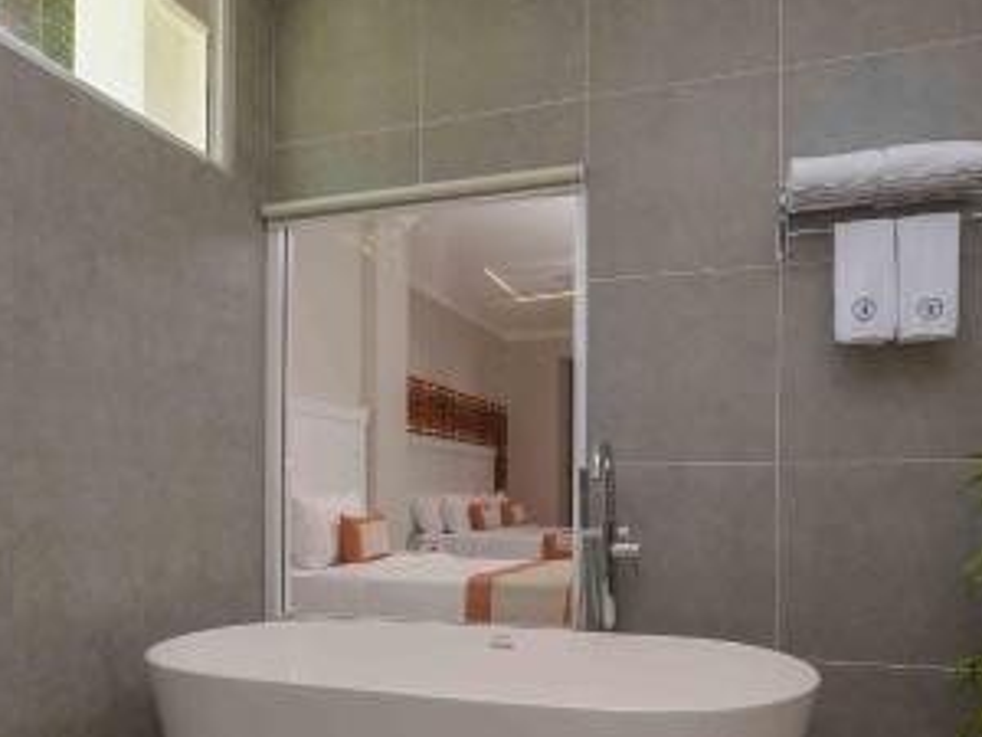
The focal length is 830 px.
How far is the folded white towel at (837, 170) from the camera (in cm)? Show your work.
Opposite edges: (784, 175), (878, 164)
True span ≈ 26.3 cm
Span in pixels = √((878 - 784)² + (175 - 164)²) = 95 px
Depth = focal length · true span / span in pixels = 830 · 26.3 / 95 = 229.8 cm
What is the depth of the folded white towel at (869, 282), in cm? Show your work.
Opposite edges: (866, 219), (867, 344)
True span ≈ 35.0 cm
Span in pixels = √((867 - 866)² + (344 - 219)²) = 125 px
Depth = focal length · true span / span in pixels = 830 · 35.0 / 125 = 232.4 cm
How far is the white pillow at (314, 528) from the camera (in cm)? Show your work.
Opposite edges: (312, 497), (312, 568)
True span ≈ 28.6 cm
Span in pixels = 568 - 497 = 71 px
Depth = focal length · true span / span in pixels = 830 · 28.6 / 71 = 334.3 cm
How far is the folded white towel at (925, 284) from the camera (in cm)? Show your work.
Opposite edges: (928, 213), (928, 341)
True span ≈ 34.9 cm
Span in pixels = 341 - 213 = 128 px
Depth = focal length · true span / span in pixels = 830 · 34.9 / 128 = 226.3 cm
